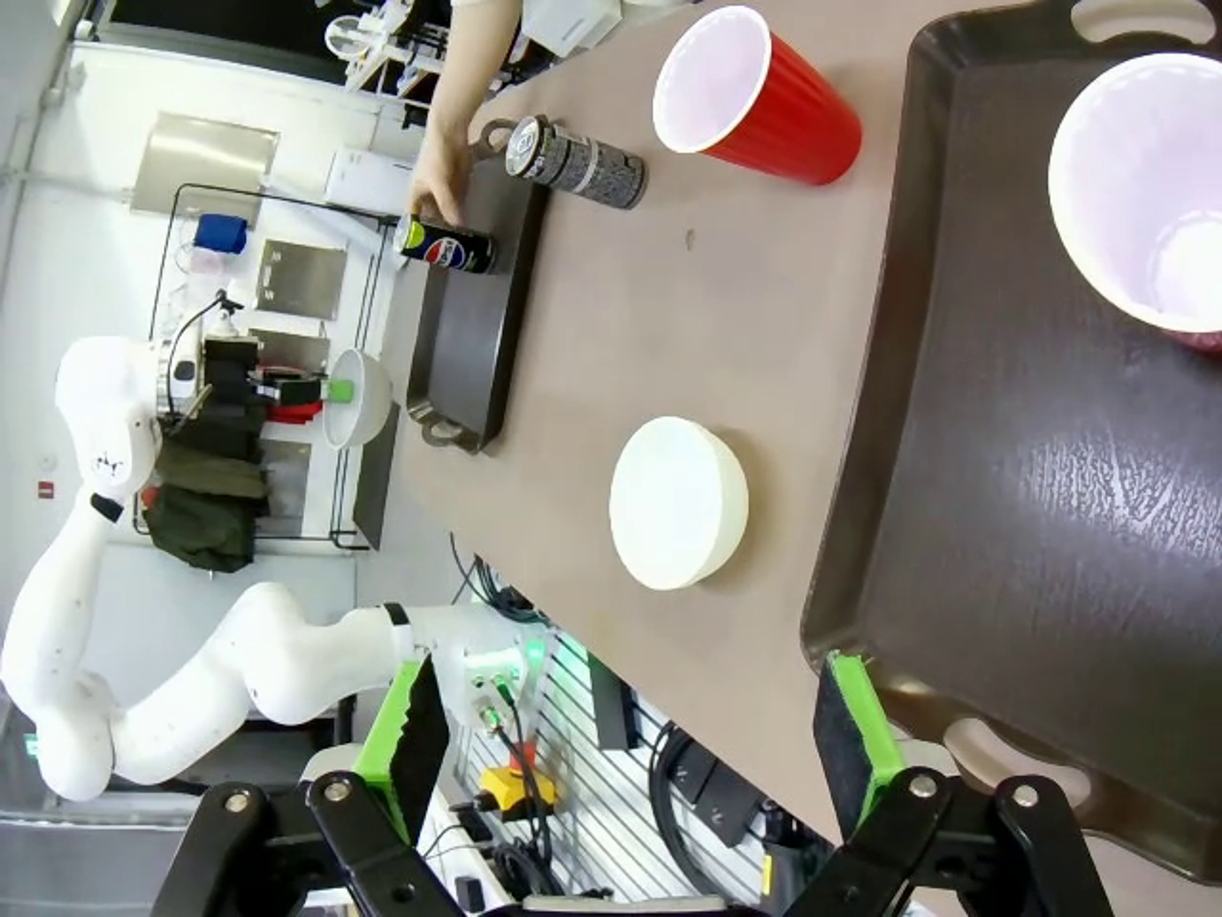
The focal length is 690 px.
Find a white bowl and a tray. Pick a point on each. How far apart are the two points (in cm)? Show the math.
White bowl: at (680, 482), depth ~ 45.4 cm
Tray: at (472, 314), depth ~ 81.3 cm
Offset across the image ~ 29.6 cm
Depth offset = 81.3 - 45.4 = 35.9 cm
Total distance = sqrt(offset across the image**2 + depth offset**2) = sqrt(29.6**2 + 35.9**2) = 46.5 cm
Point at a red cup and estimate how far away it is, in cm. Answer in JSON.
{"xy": [753, 109], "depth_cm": 32.1}
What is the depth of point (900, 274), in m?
0.340
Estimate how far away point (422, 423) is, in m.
0.880
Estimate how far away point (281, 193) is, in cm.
338.3
